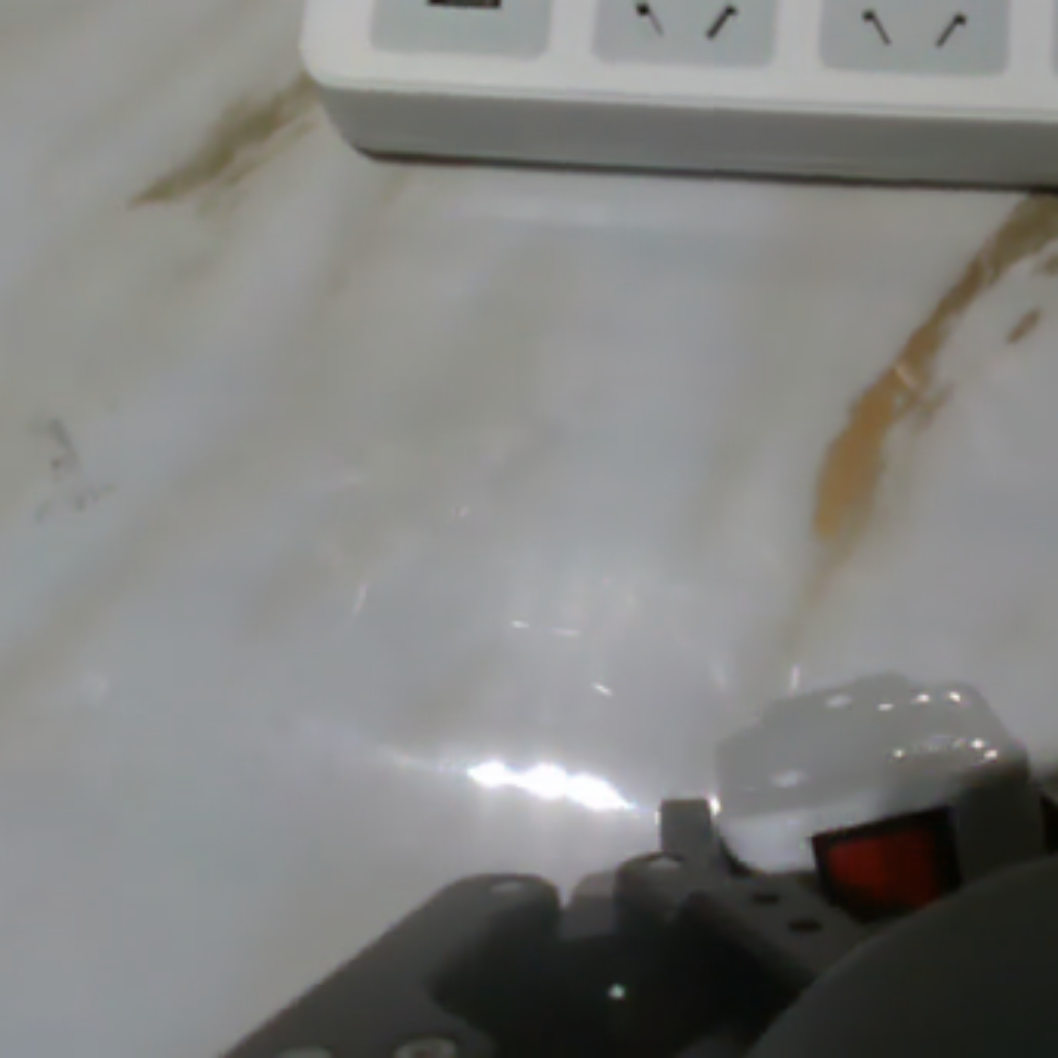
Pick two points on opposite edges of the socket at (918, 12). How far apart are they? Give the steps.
Physical size ≈ 3.3 cm
Endpoints: (822, 12), (1007, 12)
Size in pixels = 1007 − 822 = 185 px
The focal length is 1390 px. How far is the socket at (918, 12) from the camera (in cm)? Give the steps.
Depth = focal length × physical size ÷ size in pixels = 1390 × 3.3 ÷ 185 = 24.8 cm
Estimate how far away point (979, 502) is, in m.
0.269
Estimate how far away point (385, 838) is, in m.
0.264
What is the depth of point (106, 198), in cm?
29.4
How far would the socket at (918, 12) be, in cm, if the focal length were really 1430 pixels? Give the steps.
Depth = focal length × physical size ÷ size in pixels = 1430 × 3.3 ÷ 185 = 25.5 cm
